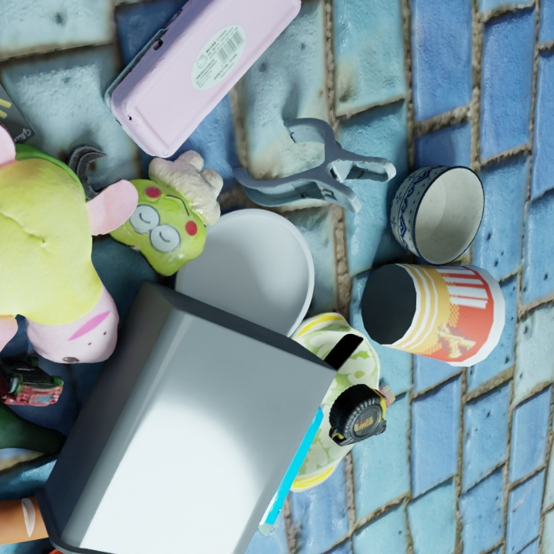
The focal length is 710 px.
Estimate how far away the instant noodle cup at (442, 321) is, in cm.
83.0
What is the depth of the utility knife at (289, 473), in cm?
76.4
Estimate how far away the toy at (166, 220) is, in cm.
62.7
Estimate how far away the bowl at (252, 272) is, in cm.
69.9
